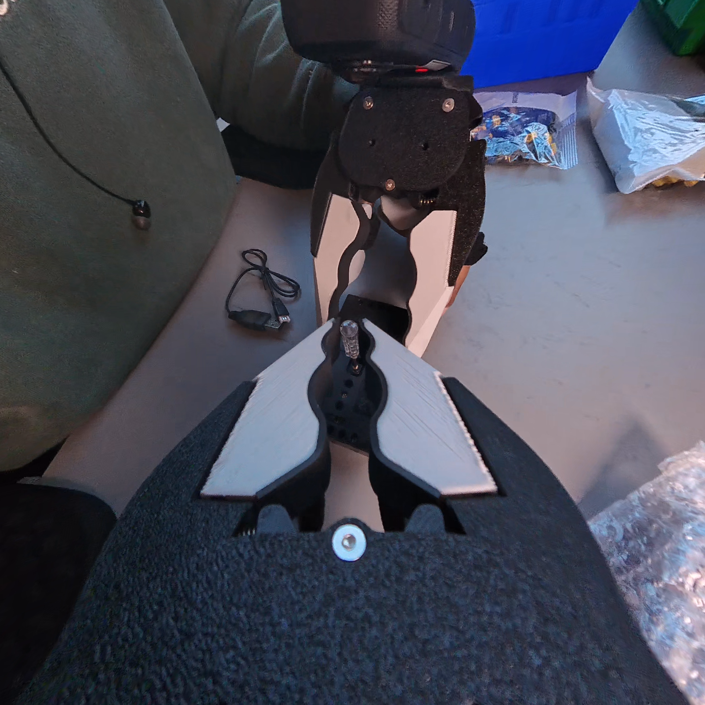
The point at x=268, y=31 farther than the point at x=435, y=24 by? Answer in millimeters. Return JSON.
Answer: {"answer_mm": 155}
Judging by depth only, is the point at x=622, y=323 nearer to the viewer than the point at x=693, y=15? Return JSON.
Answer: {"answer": true}
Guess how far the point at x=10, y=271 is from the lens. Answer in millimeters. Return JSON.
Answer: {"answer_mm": 170}
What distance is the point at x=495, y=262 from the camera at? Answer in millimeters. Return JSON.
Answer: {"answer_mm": 257}
